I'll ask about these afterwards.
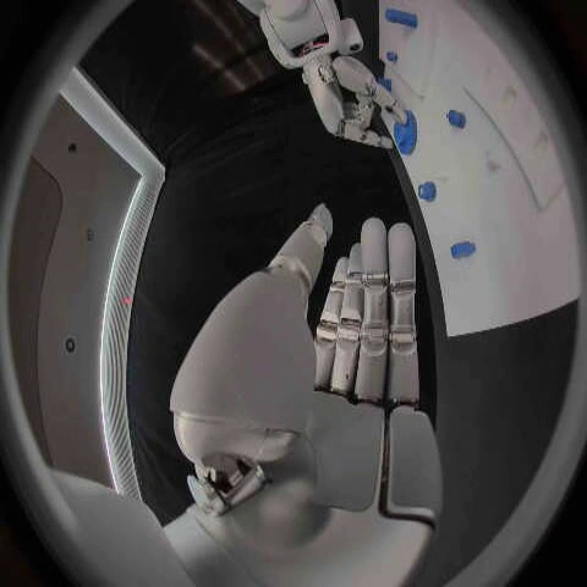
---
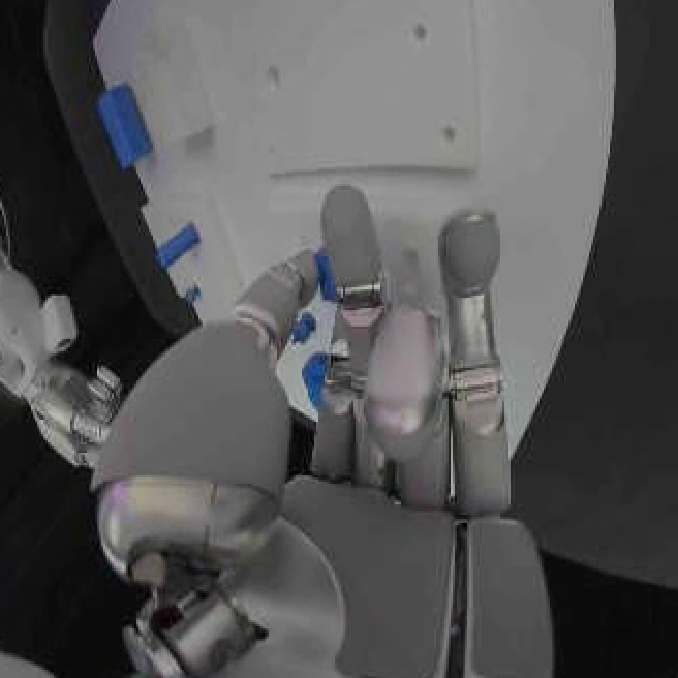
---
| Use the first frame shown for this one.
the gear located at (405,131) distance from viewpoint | 0.19 meters. |
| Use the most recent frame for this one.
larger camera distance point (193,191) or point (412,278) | Point (193,191). |
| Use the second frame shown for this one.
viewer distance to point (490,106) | 0.09 meters. |
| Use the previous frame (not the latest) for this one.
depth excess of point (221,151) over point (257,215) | 0.27 meters. |
